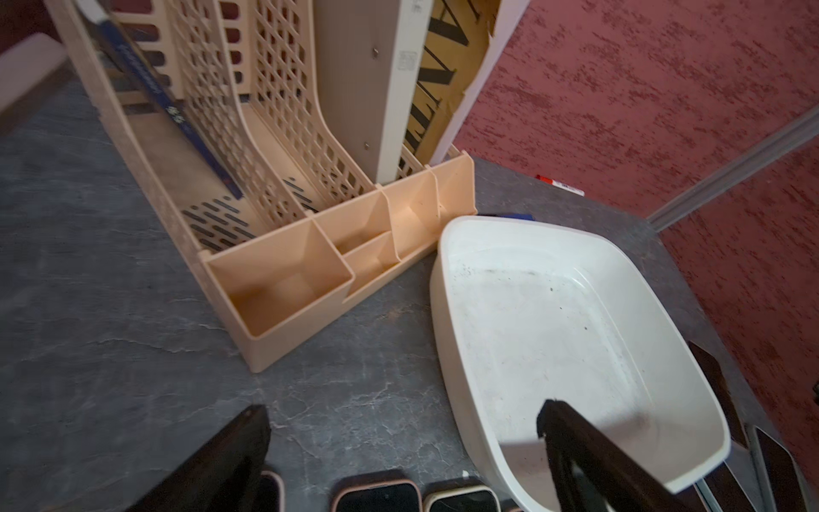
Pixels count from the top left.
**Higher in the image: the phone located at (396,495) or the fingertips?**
the fingertips

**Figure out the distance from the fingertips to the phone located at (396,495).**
approx 196 millimetres

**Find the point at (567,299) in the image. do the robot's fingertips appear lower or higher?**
lower

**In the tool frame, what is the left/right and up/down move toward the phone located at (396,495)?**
left by 8 millimetres and down by 184 millimetres

